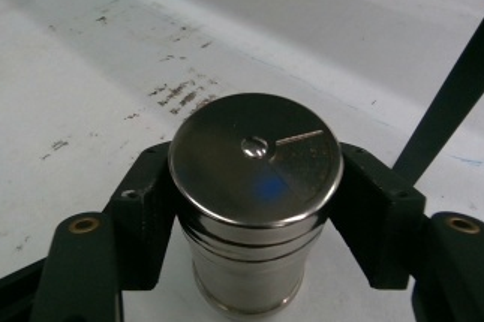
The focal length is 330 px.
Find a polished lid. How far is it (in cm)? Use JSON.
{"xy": [255, 162], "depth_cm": 7.7}
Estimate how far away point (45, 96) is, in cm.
21.5
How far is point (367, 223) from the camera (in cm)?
7.8
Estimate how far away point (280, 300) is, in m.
0.10
